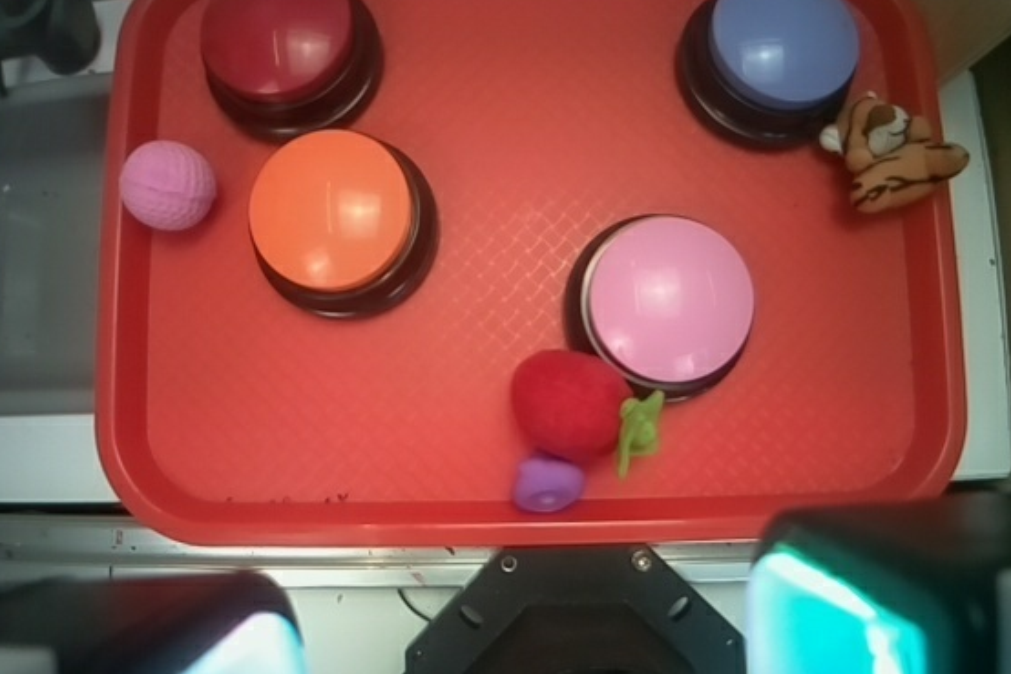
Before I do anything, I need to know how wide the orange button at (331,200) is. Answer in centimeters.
6.9 centimeters
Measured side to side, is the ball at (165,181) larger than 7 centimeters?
no
